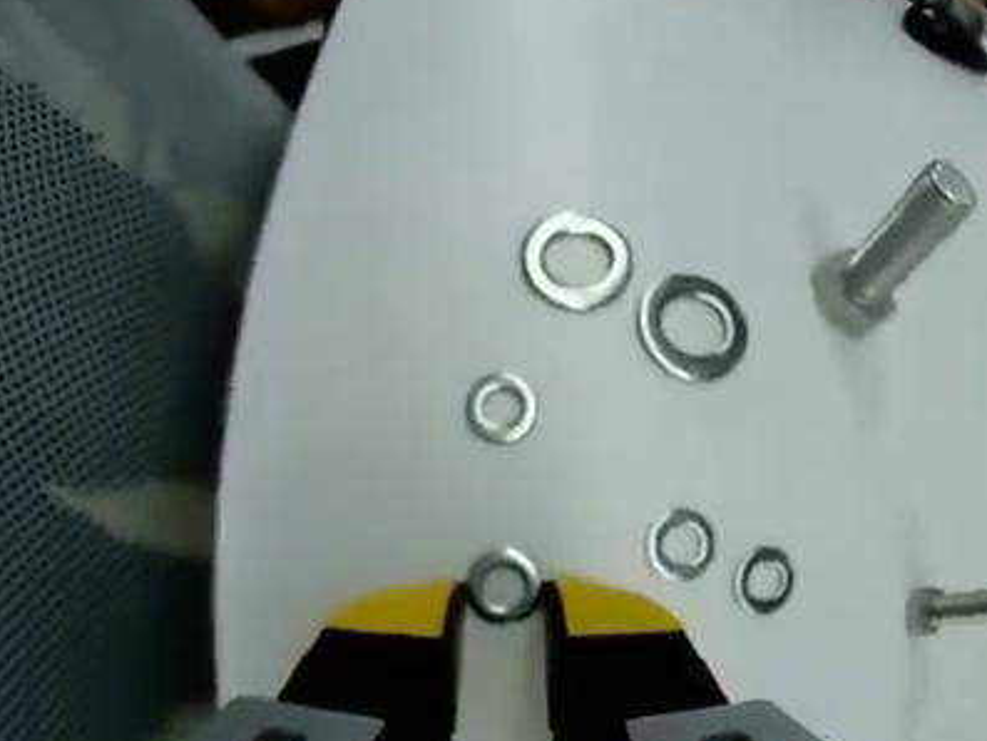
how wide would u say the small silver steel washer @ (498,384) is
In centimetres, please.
1.8cm
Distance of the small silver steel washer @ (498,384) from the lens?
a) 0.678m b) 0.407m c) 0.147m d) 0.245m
c
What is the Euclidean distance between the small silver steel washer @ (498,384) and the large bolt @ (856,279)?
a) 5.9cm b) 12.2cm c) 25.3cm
b
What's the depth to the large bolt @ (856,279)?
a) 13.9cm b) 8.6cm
a
